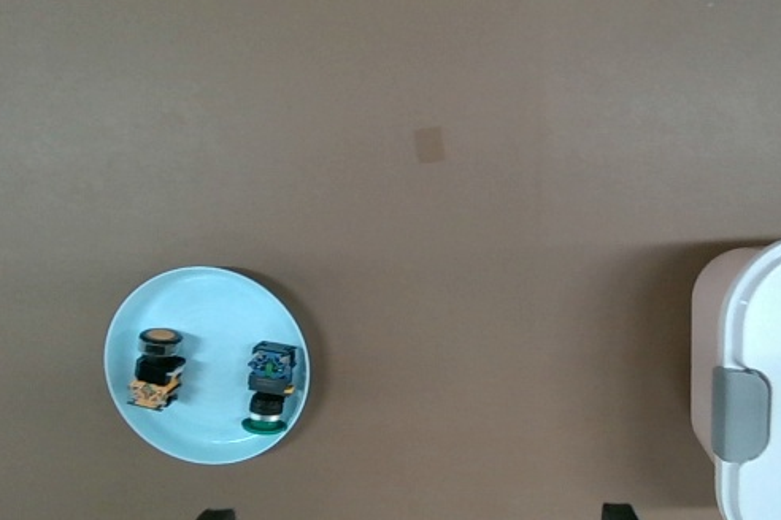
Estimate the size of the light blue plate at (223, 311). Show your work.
Real size ≈ 18.6 cm
Opposite edges: (113, 319), (301, 412)
Size in pixels = sqrt((301 - 113)^2 + (412 - 319)^2) = 210 px
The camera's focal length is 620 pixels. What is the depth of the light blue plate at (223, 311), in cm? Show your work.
Distance from the camera = focal length * real size / size in pixels = 620 * 18.6 / 210 = 54.9 cm
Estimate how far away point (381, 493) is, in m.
0.588
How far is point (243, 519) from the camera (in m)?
0.593
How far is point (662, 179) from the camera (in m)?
0.537
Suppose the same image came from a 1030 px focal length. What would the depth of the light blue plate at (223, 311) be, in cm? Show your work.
Distance from the camera = focal length * real size / size in pixels = 1030 * 18.6 / 210 = 91.2 cm
